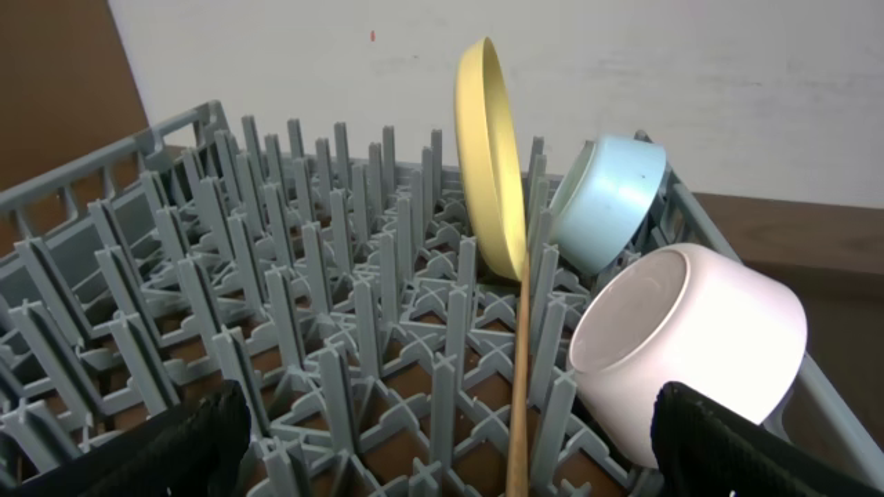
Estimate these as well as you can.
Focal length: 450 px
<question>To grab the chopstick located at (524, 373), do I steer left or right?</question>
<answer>Right</answer>
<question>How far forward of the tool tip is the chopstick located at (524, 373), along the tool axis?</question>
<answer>13.1 centimeters</answer>
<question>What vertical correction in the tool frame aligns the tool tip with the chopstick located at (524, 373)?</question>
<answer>10.7 centimeters down</answer>
